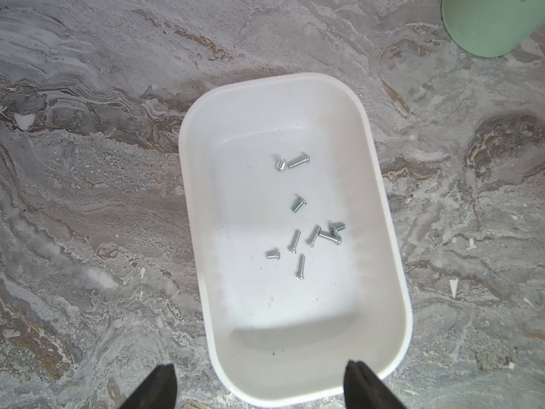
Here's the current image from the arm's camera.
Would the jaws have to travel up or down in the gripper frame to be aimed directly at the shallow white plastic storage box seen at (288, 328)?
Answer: Go down.
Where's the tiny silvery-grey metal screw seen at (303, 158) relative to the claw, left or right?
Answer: The answer is right.
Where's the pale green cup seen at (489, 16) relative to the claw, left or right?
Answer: The answer is right.
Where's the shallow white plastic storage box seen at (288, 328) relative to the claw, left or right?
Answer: The answer is right.
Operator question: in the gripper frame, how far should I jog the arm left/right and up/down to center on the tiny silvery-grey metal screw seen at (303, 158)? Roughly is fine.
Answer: Shift 5 cm to the right and 2 cm up.
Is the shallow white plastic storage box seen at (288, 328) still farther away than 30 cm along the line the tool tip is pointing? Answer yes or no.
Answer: no
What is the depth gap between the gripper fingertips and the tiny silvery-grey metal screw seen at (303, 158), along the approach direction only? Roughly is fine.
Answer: 21 cm ahead.
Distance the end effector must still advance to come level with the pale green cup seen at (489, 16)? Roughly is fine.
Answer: Still 26 cm.
